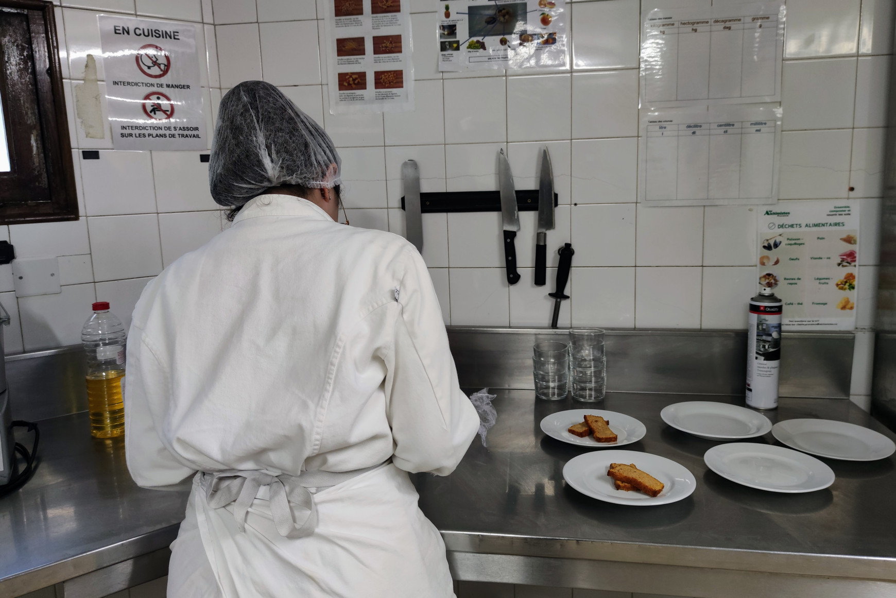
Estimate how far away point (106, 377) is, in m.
1.423
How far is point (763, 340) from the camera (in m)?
1.396
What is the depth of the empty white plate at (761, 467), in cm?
111.2
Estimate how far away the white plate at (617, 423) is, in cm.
131.2
